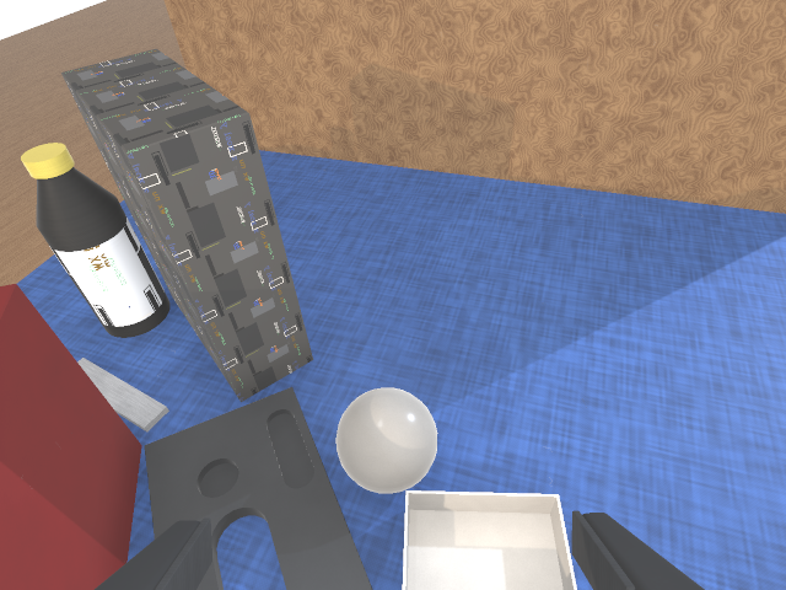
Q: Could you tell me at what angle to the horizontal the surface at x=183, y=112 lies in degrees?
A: Around 0 deg.
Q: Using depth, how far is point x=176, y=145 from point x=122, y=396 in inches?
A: Around 9.3 inches.
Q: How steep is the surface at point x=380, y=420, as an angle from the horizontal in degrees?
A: Around 12 deg.
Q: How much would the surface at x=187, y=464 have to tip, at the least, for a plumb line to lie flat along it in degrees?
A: Around 90 deg.
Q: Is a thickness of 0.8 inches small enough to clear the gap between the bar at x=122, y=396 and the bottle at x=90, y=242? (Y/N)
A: Y.
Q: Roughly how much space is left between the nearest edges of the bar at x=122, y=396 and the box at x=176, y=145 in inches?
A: Around 1.9 inches.
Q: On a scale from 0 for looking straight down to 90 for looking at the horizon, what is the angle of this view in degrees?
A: Around 47 deg.
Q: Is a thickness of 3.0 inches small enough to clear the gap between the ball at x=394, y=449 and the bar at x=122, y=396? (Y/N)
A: Y.
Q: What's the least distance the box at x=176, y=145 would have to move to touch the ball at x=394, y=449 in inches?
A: Around 3.3 inches.
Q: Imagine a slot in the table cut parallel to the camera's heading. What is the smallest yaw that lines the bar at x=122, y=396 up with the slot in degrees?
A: Around 57 deg.
